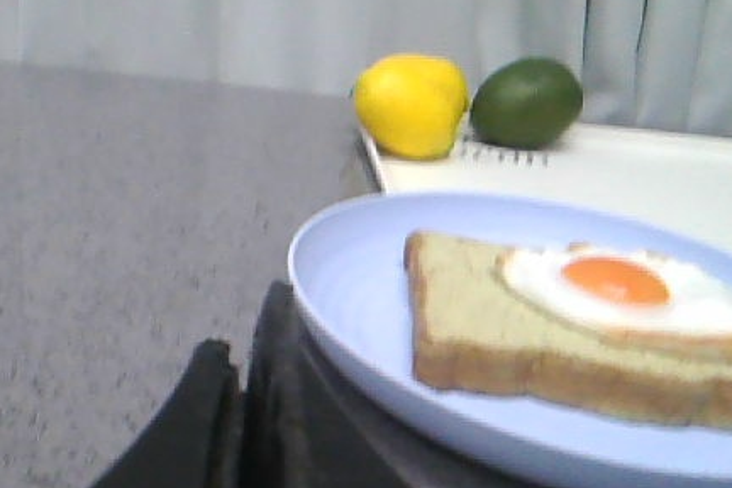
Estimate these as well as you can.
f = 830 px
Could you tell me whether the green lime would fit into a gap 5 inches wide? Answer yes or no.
yes
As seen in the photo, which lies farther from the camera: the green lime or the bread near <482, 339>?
green lime
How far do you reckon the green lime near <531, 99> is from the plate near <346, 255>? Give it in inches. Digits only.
11.9
